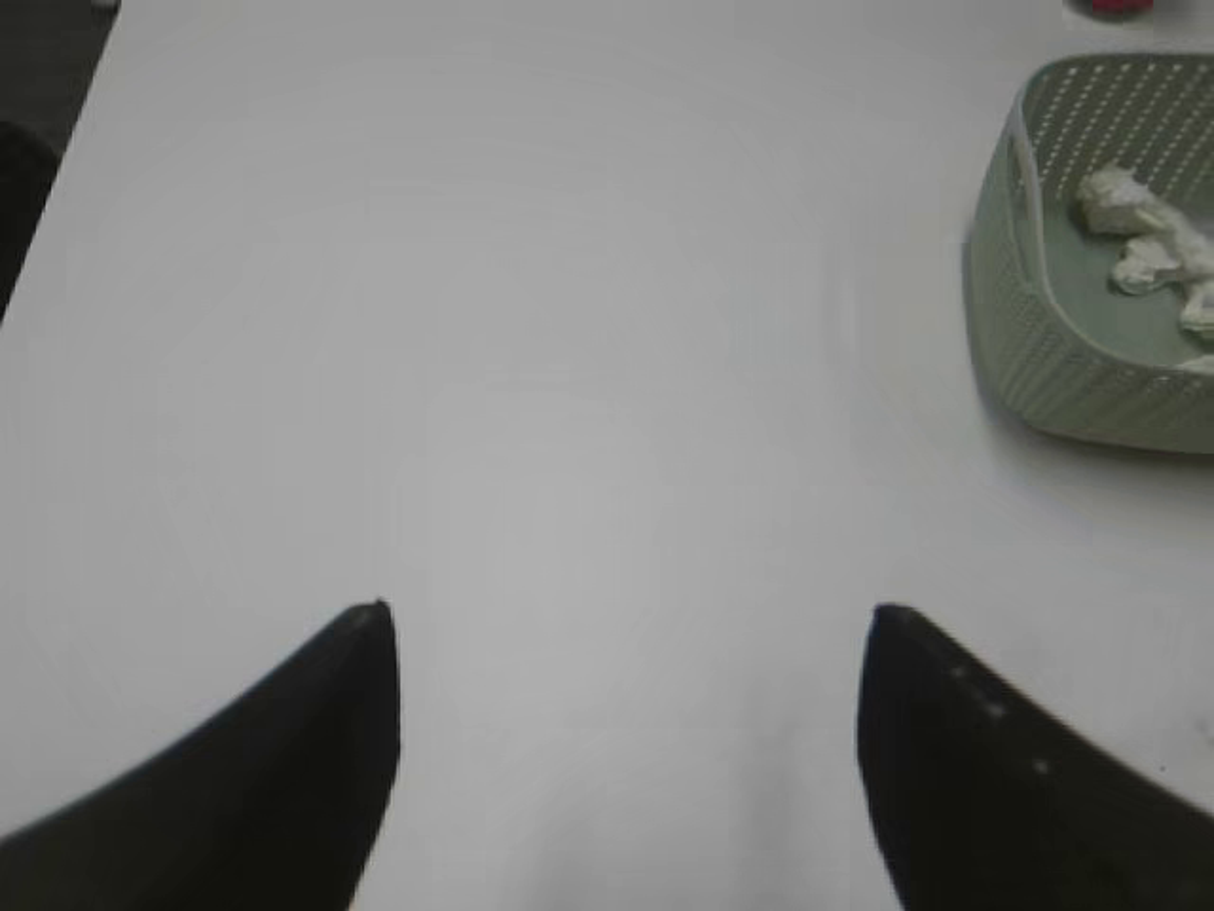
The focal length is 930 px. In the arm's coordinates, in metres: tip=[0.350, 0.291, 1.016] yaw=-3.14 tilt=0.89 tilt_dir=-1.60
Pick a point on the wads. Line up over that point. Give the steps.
Wads: at (1142, 268)
Where the gripper would land: (589, 866)
Error right in the picture ~ 0.254 m
Error up in the picture ~ 0.260 m
Picture right, in the arm's axes = (cos(yaw), sin(yaw)) = (cos(-3.14), sin(-3.14)) = (-1.000, -0.002)
Picture up, in the arm's axes = (-sin(yaw), cos(yaw)) = (0.002, -1.000)
Move = error right * picture right + error up * picture up = 0.254 * (-1.000, -0.002) + 0.260 * (0.002, -1.000) = (-0.253, -0.261) m
New position = tip + move = (0.350, 0.291) + (-0.253, -0.261) = (0.097, 0.030) m
Distance to move = sqrt((-0.253)**2 + (-0.261)**2) = 0.363 m
Lined up to begin with (within 0.02 m)? 0.363 >= 0.02, so no
